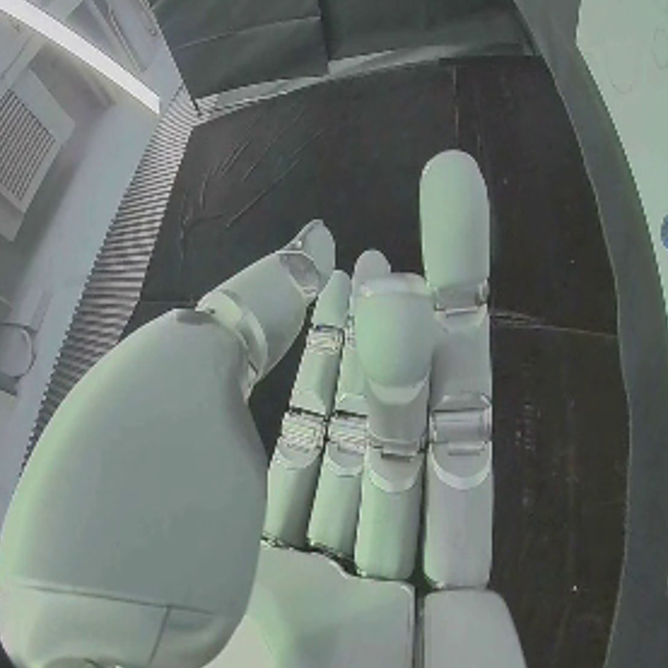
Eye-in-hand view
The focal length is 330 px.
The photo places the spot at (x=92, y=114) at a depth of 160.6 centimeters.
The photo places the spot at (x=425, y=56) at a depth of 96.1 centimeters.
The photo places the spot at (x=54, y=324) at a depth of 114.8 centimeters.
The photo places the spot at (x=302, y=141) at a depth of 97.5 centimeters.
